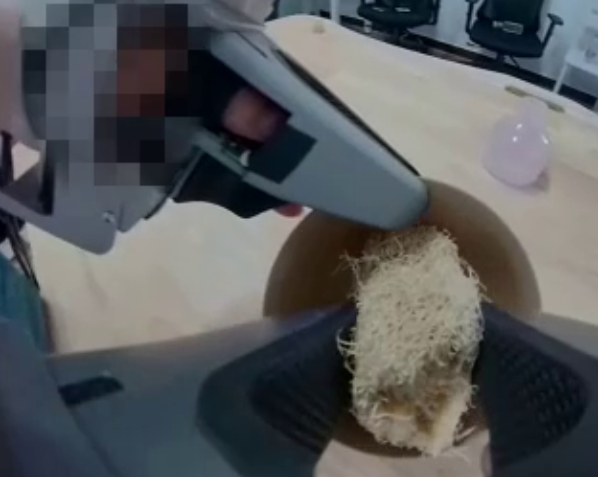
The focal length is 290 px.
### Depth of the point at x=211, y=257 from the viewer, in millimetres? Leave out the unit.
287

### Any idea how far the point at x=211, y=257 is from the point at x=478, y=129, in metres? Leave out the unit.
0.356

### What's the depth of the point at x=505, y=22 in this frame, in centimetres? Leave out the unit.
123.2

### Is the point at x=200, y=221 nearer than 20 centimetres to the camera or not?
nope

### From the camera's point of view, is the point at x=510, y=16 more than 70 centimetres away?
yep

